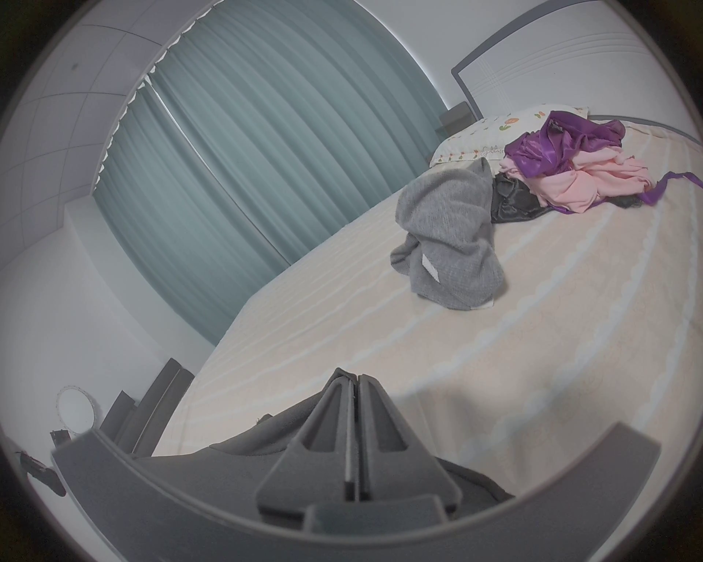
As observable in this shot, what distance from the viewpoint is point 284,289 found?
821 millimetres

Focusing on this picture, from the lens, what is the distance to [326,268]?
658mm

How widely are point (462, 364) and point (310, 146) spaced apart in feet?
4.768

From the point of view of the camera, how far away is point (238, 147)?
108.5 centimetres

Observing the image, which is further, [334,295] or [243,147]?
[243,147]

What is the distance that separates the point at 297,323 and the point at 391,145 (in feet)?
4.397

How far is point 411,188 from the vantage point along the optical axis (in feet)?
0.860

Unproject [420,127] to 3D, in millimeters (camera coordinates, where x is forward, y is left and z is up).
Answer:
(1112, -510, 1132)

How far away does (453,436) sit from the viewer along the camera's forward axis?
113mm

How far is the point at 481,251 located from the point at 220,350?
1.017 metres

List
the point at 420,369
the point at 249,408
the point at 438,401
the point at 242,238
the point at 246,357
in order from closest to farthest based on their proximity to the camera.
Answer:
the point at 438,401 < the point at 420,369 < the point at 249,408 < the point at 246,357 < the point at 242,238

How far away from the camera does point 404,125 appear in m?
1.105

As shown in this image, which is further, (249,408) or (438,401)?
(249,408)

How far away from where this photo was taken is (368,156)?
3.882 ft

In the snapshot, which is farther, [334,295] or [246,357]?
[246,357]

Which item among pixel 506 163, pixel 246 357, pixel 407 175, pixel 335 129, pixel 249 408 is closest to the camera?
pixel 506 163

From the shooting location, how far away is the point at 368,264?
459mm

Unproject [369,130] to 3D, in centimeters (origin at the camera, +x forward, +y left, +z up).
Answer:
(109.8, -13.1, 104.0)

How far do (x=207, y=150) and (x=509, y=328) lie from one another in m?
1.876

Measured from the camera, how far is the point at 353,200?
4.319 feet

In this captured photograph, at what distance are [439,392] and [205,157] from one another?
1.865 m

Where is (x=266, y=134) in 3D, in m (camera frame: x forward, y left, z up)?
(1.062, 0.597, 1.032)

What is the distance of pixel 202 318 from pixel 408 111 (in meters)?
2.781
